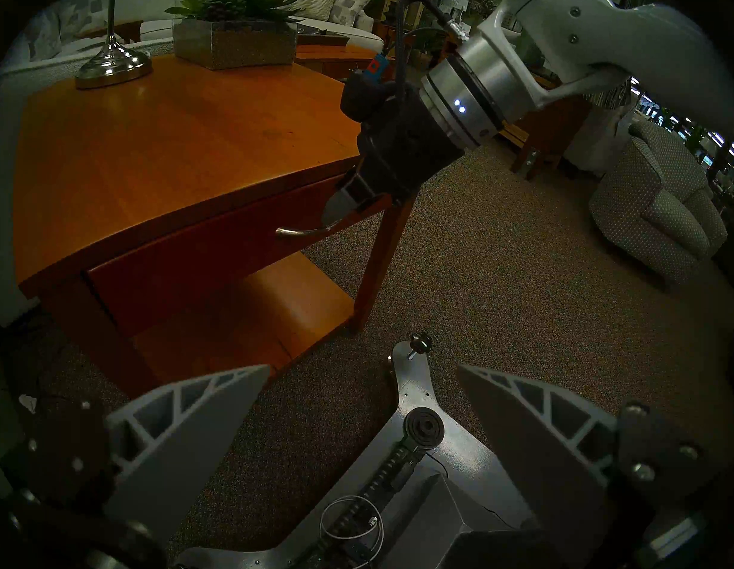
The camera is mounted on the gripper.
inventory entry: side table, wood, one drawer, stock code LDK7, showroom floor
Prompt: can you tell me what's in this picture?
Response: a robot arm reaches to the front of a wooden side table with a planter and a lamp base on top, in a carpeted room with a patterned armchair off to the right.

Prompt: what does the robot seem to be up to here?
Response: it looks like a robot arm is working the handle of a wooden table's drawer.

Prompt: Could you estimate how far pixel [134, 218] is from the camera? Reply in plain English.
Response: The range from the camera to pixel [134, 218] is 196 millimetres.

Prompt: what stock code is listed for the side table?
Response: the stock code listed is LDK7.

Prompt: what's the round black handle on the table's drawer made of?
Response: it's not round or black, it's a slim silvery bar

